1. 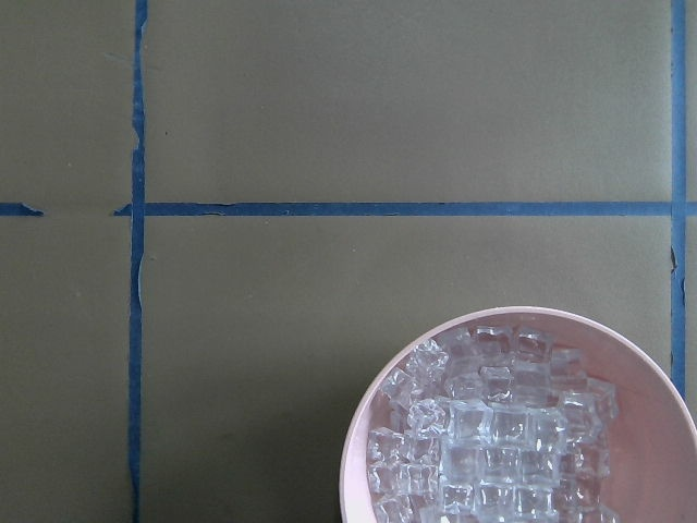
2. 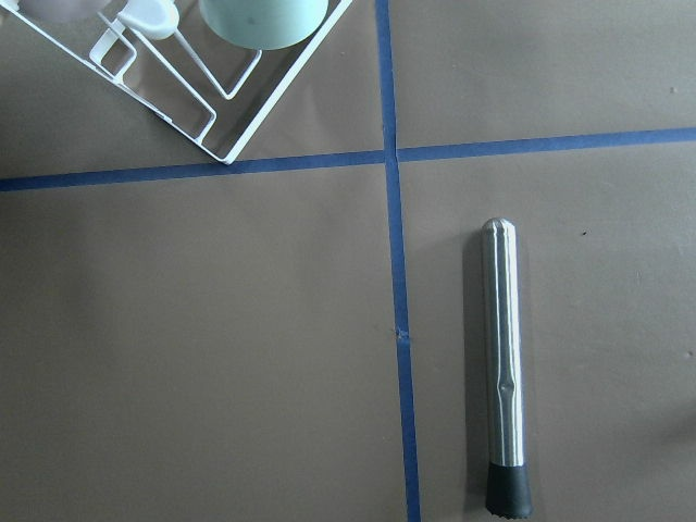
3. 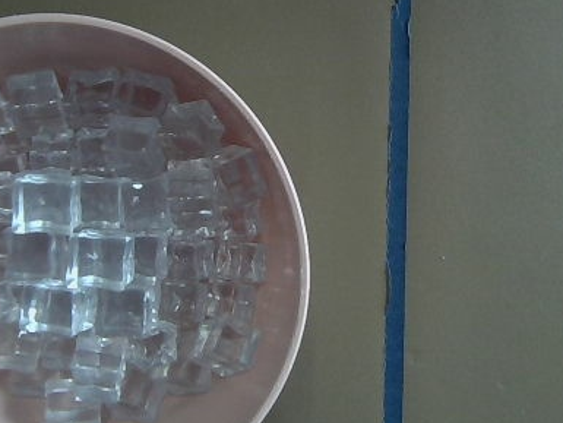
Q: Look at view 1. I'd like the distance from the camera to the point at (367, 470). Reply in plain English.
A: It's roughly 32.7 centimeters from the lens.
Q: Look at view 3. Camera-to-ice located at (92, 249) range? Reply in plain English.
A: The depth is 30.5 centimeters.
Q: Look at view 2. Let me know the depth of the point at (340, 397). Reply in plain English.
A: It's about 37.7 centimeters away.
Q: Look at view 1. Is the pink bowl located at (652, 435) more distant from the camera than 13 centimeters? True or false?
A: True
